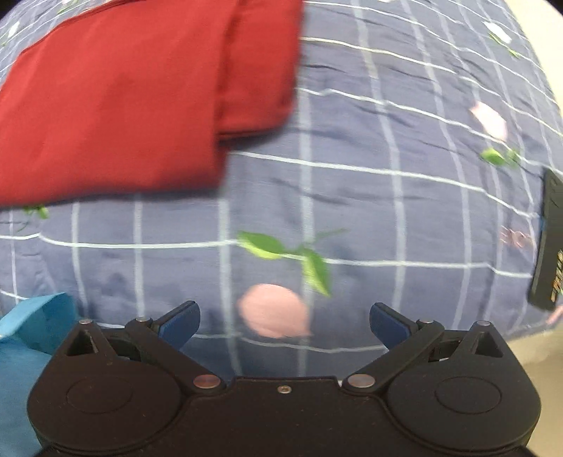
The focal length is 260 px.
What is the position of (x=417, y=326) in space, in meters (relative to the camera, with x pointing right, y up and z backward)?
(0.051, -0.033, -0.089)

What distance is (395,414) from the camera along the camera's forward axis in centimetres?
4.3

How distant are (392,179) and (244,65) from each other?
154 mm

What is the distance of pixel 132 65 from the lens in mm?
177

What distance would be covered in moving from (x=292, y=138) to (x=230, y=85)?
6.8 centimetres

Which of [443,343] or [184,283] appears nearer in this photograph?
[443,343]

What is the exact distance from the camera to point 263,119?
0.615ft

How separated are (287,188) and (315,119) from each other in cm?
6.1

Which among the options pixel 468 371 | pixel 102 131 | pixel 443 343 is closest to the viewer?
pixel 468 371

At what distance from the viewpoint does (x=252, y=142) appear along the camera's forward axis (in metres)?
0.19

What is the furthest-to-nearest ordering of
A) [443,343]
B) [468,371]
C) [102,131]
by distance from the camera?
[102,131]
[443,343]
[468,371]

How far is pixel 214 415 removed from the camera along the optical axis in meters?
0.04

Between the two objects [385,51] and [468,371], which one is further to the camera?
[385,51]

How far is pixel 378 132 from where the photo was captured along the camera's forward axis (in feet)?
0.62

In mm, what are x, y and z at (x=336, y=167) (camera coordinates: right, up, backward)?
(38, 55, -187)

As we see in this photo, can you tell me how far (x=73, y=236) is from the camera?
179mm

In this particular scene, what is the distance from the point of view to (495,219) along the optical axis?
0.633ft

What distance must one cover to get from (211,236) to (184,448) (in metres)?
0.16

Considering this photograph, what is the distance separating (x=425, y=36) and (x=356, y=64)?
11.7cm

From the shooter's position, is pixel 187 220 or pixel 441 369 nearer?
pixel 441 369

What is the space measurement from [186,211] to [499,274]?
291mm

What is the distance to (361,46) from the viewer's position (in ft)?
0.62

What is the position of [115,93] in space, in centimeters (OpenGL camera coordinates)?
(-15.7, 13.7, -17.6)
